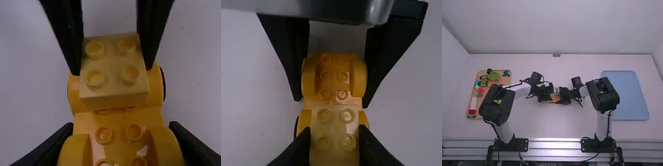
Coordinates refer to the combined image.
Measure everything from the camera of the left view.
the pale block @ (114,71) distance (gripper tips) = 4.2 centimetres
